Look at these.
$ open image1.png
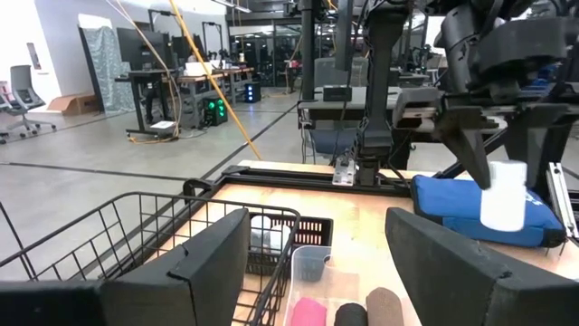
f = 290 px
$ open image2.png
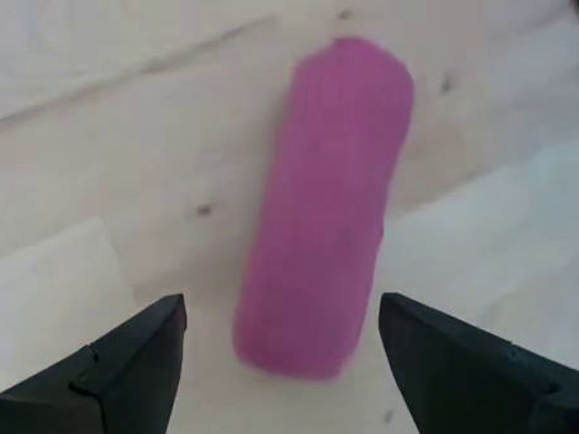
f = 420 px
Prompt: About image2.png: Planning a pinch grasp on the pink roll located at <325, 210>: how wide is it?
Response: roughly 47 millimetres

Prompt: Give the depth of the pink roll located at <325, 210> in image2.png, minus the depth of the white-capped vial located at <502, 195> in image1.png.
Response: -118 millimetres

